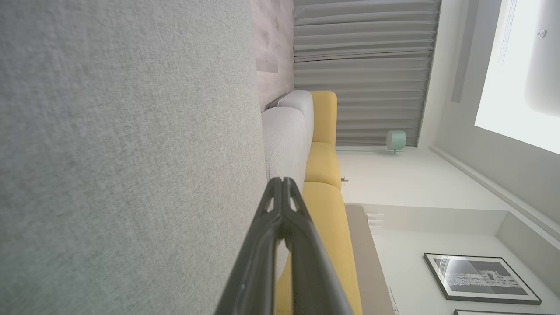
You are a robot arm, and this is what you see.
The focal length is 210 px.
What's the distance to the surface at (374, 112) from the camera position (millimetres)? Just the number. 3456
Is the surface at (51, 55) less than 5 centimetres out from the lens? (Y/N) N
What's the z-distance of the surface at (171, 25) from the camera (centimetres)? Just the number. 14.6
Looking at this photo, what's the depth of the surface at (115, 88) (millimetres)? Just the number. 109
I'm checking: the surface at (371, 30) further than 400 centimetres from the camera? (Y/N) N
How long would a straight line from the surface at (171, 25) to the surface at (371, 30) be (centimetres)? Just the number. 371.1
